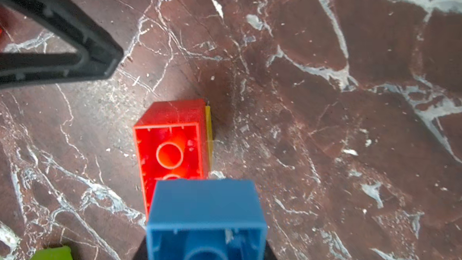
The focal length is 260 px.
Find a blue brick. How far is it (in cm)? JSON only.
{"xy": [205, 225], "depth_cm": 6.9}
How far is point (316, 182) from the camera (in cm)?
21.2
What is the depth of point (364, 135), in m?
0.200
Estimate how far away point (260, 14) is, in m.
0.185
